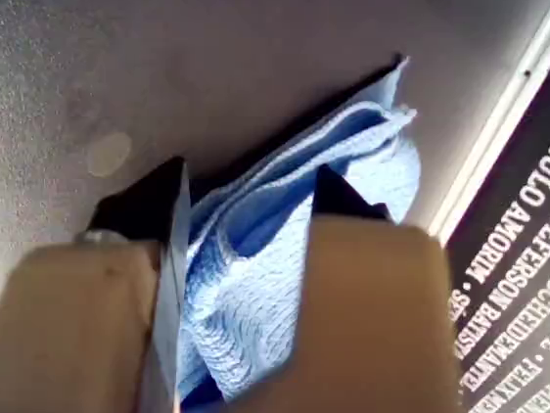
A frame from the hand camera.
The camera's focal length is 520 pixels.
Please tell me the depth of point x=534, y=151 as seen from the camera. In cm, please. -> 59.0
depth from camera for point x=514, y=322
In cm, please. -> 73.4
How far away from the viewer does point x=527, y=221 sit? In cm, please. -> 64.0
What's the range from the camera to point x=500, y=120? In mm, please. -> 506
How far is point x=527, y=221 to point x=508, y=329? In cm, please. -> 19.4
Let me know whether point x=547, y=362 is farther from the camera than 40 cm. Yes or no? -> Yes
